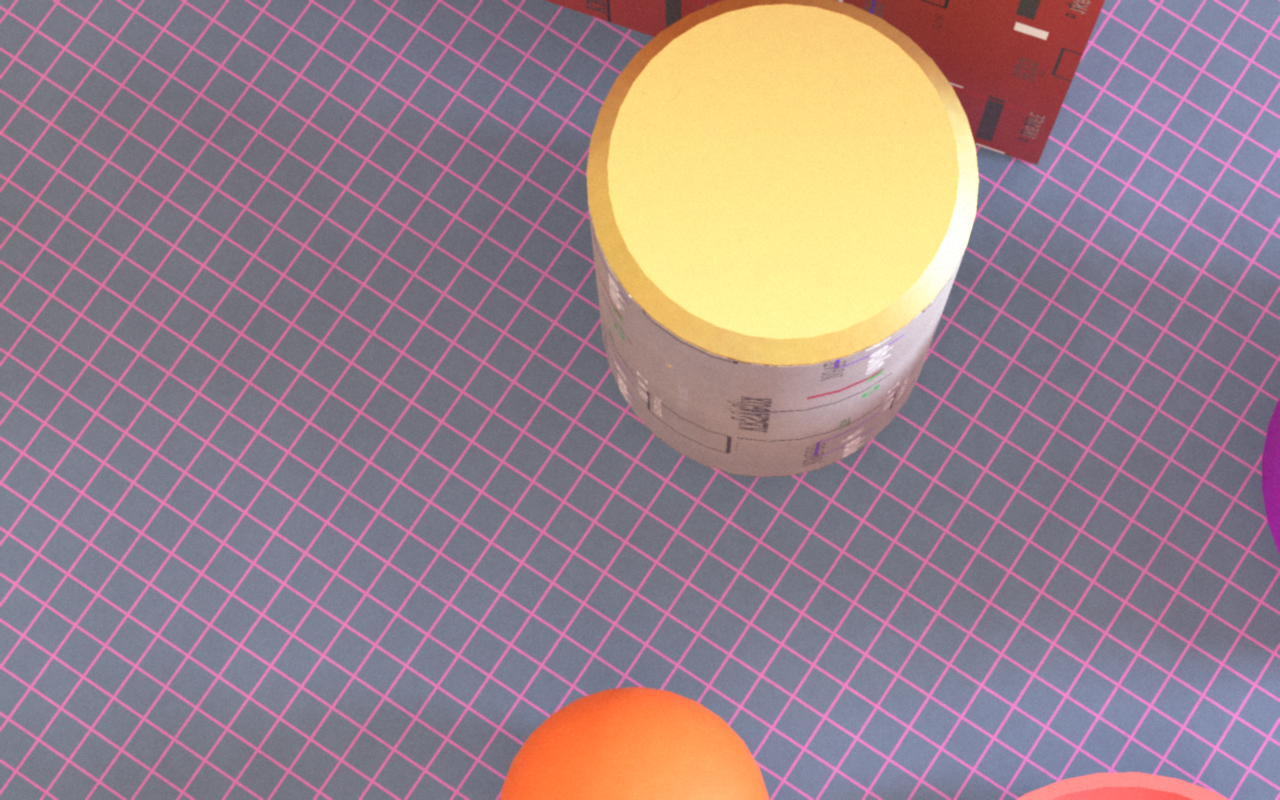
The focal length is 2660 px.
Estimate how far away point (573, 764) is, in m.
0.53
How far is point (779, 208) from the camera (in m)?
0.50
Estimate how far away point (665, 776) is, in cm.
52.7
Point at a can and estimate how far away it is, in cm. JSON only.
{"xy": [776, 229], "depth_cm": 49.6}
